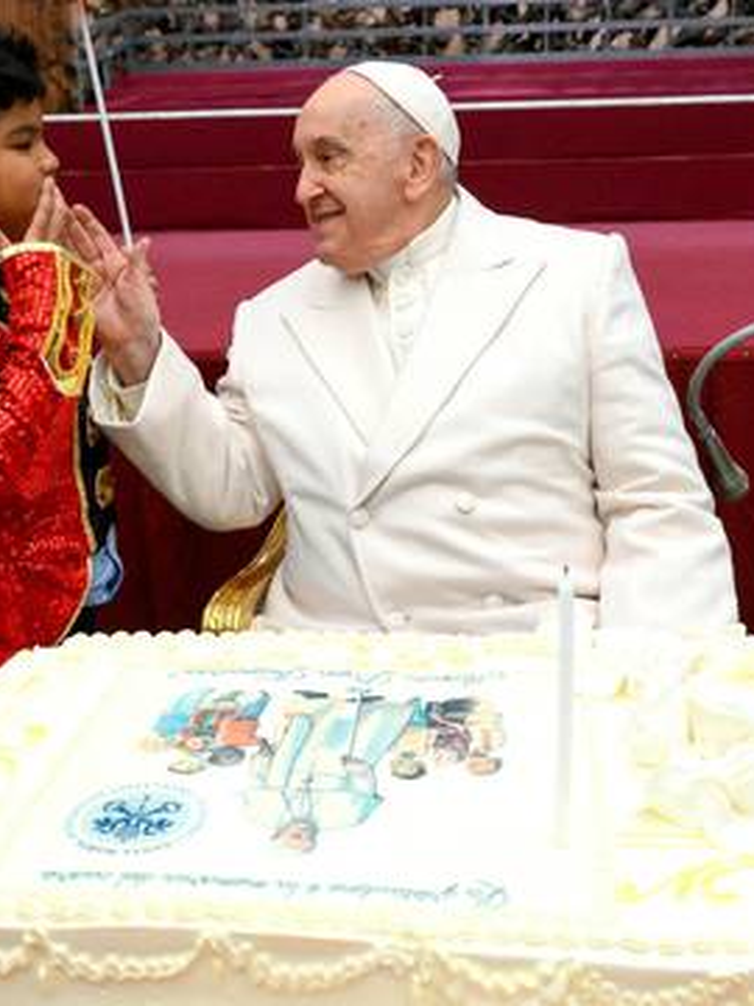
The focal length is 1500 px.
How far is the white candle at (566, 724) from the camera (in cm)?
101.3
